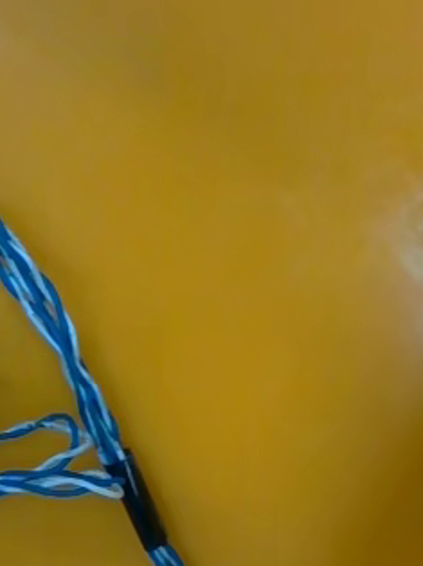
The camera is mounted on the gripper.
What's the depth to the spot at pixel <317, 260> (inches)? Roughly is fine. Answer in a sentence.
Along the camera's viewing axis, the spot at pixel <317, 260> is 5 inches out.
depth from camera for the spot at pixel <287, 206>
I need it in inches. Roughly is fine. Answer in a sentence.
Relative to the camera, the spot at pixel <287, 206> sits at a depth of 5 inches.
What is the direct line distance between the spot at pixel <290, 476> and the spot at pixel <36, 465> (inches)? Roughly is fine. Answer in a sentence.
Measured in 3D, the distance from the spot at pixel <290, 476> to the spot at pixel <36, 465> is 2 inches.
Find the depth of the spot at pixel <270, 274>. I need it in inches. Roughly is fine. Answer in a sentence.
The range from the camera to the spot at pixel <270, 274> is 5 inches.
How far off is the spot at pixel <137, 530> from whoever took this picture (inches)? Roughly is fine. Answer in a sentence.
Measured from the camera, the spot at pixel <137, 530> is 5 inches away.
